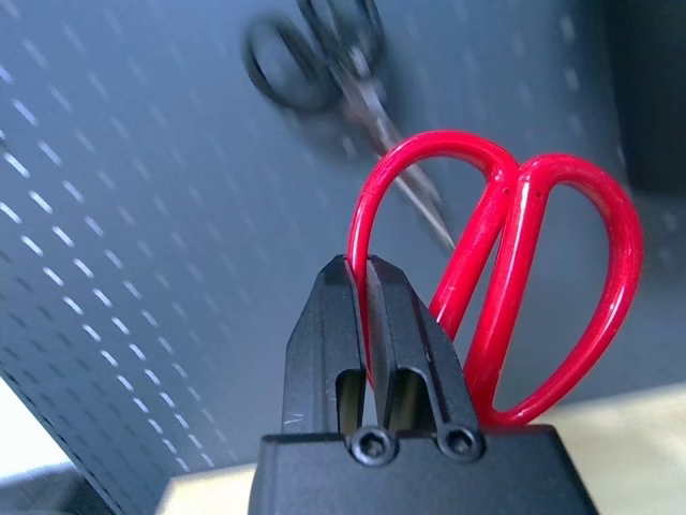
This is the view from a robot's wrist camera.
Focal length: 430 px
From the camera's viewpoint, the closer of the surface at (x=338, y=302) and the surface at (x=438, y=164) is the surface at (x=338, y=302).
The surface at (x=472, y=178) lies at roughly 9.7 inches from the camera.
In this photo, of the surface at (x=468, y=268) and the surface at (x=251, y=444), the one closer to the camera is the surface at (x=468, y=268).
Between the surface at (x=625, y=274) and the surface at (x=333, y=377), the object deeper in the scene is the surface at (x=625, y=274).
The surface at (x=251, y=444) and the surface at (x=625, y=274) are 12.5 inches apart.
